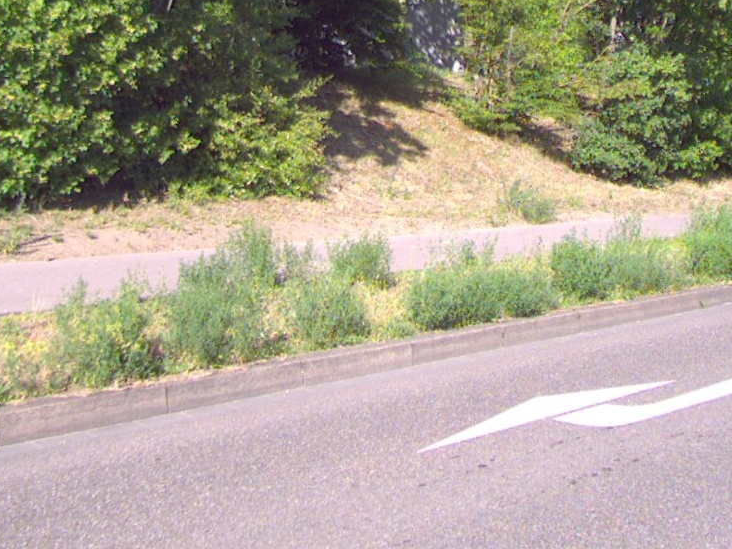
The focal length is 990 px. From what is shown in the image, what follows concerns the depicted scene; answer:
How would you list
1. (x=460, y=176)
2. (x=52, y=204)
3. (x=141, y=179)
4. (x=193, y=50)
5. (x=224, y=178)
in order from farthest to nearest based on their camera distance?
(x=460, y=176) → (x=193, y=50) → (x=224, y=178) → (x=141, y=179) → (x=52, y=204)

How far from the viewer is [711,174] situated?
68.7ft

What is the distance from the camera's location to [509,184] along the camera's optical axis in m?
16.1

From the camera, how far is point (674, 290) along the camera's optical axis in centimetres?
956

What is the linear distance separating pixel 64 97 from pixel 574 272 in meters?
5.39

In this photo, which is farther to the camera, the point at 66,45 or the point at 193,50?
the point at 193,50

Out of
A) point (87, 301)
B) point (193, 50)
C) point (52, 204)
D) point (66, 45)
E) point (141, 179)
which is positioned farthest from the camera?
point (193, 50)

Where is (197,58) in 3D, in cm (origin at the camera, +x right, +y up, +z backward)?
(-224, 274, -1283)

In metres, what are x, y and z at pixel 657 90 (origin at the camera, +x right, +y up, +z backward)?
(5.25, 3.21, -18.01)

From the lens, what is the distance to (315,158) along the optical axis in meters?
13.3

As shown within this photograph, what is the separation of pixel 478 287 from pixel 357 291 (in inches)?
41.3

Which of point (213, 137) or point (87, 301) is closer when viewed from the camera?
point (87, 301)

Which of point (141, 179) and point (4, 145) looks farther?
point (141, 179)

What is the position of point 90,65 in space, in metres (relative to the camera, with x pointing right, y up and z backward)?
(-2.88, 2.08, -10.05)

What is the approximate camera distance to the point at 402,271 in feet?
31.6

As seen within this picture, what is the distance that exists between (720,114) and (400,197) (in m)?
8.54

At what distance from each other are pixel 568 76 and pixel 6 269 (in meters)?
14.9

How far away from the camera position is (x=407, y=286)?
7918 millimetres

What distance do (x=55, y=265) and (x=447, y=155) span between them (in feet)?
29.1

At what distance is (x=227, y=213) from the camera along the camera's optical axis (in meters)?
11.8

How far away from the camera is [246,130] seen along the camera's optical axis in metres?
12.8

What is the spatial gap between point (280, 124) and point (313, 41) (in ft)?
17.0

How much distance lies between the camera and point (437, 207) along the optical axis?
46.3 ft
